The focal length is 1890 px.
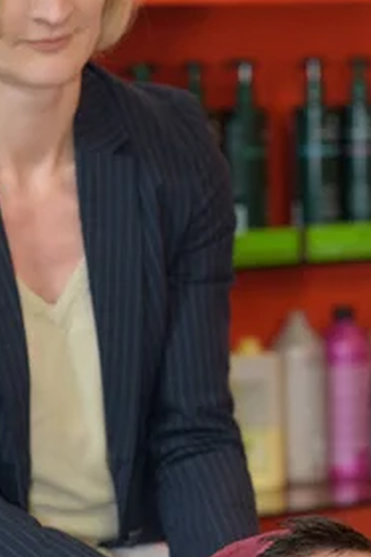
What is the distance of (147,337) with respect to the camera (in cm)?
197

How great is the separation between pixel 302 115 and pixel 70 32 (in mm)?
1345

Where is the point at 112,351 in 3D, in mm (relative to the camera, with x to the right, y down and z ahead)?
(-76, 76, 1944)

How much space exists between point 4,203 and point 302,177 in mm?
1257

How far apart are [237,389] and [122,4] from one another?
4.01ft

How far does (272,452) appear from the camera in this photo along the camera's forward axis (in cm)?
312

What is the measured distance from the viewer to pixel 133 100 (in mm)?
2065

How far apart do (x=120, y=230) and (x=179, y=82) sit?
3.88ft

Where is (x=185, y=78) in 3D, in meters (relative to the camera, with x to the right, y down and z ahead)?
(0.00, -0.33, 3.12)

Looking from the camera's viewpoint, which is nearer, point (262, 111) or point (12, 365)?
point (12, 365)

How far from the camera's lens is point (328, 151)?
10.4ft

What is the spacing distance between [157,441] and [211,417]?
6 centimetres

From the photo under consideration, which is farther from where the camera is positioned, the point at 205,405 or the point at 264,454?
the point at 264,454

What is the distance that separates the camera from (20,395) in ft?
6.25

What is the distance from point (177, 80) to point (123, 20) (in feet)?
3.70

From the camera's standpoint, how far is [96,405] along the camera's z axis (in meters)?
1.96

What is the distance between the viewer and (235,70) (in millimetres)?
3167

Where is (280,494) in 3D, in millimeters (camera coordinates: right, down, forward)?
(159, 361, 3137)

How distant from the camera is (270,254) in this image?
3.11m

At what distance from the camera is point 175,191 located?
2.02 meters
